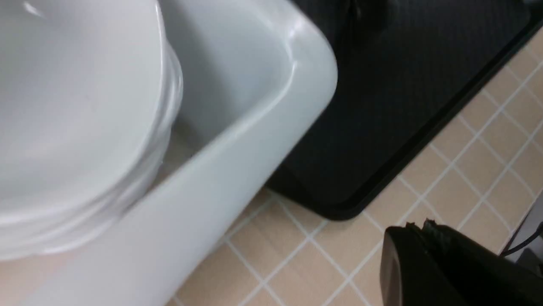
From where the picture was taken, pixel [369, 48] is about 34.5 centimetres away.
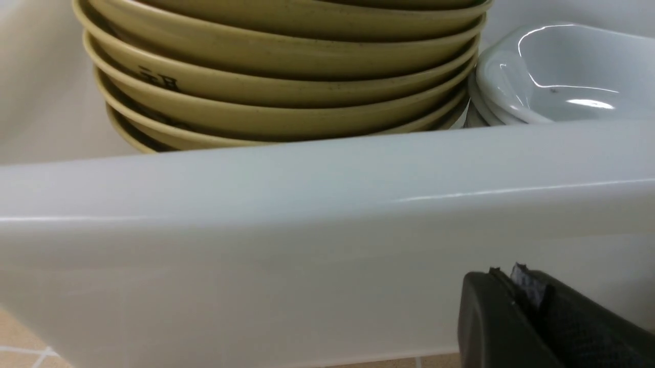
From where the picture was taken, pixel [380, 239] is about 14.3 centimetres away.
